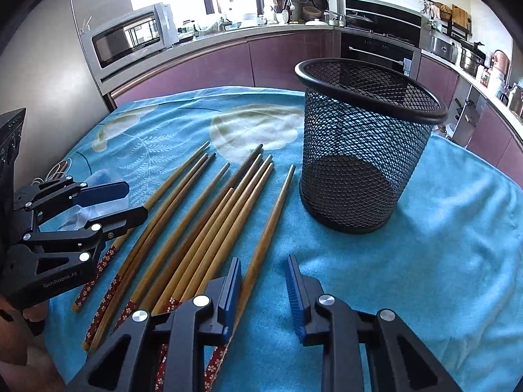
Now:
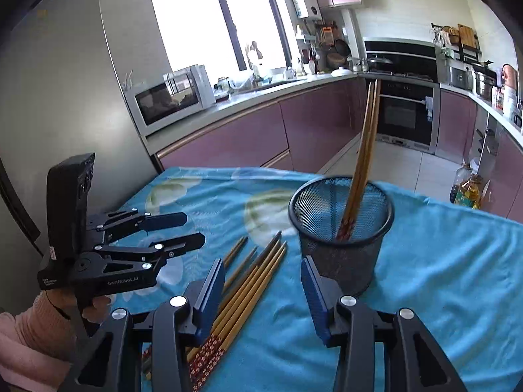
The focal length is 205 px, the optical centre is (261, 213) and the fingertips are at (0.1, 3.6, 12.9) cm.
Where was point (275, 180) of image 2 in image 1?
[250, 94]
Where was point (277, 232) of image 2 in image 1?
[256, 145]
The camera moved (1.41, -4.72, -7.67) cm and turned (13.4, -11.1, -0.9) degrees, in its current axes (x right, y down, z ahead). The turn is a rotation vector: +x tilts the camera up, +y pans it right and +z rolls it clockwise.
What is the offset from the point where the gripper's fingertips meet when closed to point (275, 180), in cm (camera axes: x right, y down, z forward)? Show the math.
Match in image 1: (250, 94)
Lens distortion: too large to triangulate
Depth: about 37.6 cm
Right of the camera = (x - centre x) * depth / focal length = (275 - 261) * 37.6 / 205 = 2.6 cm
Down from the camera = (y - centre y) * depth / focal length = (180 - 213) * 37.6 / 205 = -6.1 cm
From the fingertips = (right, down, depth) - fingertips = (2.6, -6.1, 37.6) - (0.1, 3.6, 12.9) = (2.5, -9.7, 24.7) cm
Between the fingers? no
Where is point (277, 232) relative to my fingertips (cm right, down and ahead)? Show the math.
Match in image 1: (256, 145)
Lens distortion: small
Corrected for the turn = (256, 145) rotated by (-13.4, 11.1, 0.9) degrees = (296, 195)
Shift in y = 195 - 232 = -37 px
Pixels from centre = 195 - 213 = -18 px
Depth = (focal length * move down - pixels from centre * move ahead) / shift = (205 * (-4.72) - (-18) * (-7.67)) / (-37) = (-967.6 - 138.06) / (-37) = -1105.66 / (-37) = 29.9 cm
Right of the camera = (x - centre x) * depth / focal length = (277 - 261) * 29.9 / 205 = 2.3 cm
Down from the camera = (y - centre y) * depth / focal length = (232 - 213) * 29.9 / 205 = 2.8 cm
From the fingertips = (right, down, depth) - fingertips = (2.3, 2.8, 29.9) - (0.1, 3.6, 12.9) = (2.2, -0.8, 17.0) cm
Between the fingers? no
